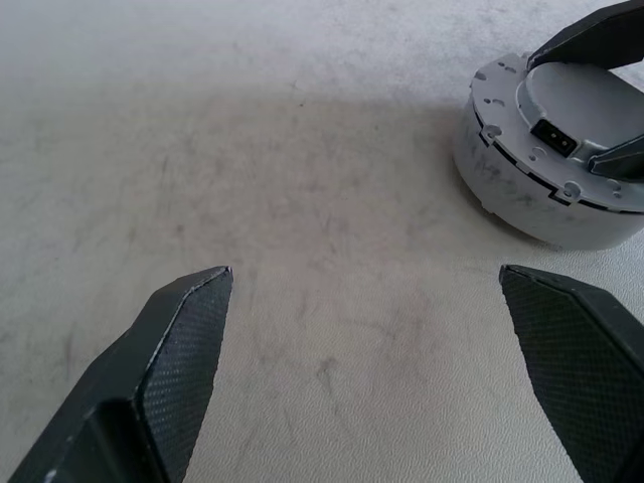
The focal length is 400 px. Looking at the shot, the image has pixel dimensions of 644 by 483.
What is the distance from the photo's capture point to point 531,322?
8.6 centimetres

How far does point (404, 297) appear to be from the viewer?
0.130 metres

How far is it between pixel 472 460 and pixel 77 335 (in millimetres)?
113

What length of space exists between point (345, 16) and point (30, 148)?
0.177 metres

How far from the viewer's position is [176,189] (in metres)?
0.145

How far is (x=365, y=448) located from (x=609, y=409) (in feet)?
0.193

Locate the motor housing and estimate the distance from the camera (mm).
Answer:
[523,196], 144 mm

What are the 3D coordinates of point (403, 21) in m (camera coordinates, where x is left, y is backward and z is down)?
(-0.048, -0.236, -0.134)

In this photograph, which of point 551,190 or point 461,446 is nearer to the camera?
point 461,446

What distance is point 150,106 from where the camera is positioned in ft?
0.551

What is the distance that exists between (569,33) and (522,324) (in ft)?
0.486

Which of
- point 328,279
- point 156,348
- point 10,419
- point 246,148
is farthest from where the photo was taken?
point 246,148

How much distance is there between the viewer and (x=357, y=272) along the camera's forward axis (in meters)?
0.134

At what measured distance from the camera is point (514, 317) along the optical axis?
0.307 feet

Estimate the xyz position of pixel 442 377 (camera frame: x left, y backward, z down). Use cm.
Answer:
(-3.5, -11.6, 3.9)

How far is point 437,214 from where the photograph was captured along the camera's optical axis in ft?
0.499

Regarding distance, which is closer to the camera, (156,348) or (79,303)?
(156,348)

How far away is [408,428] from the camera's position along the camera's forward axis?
0.106m
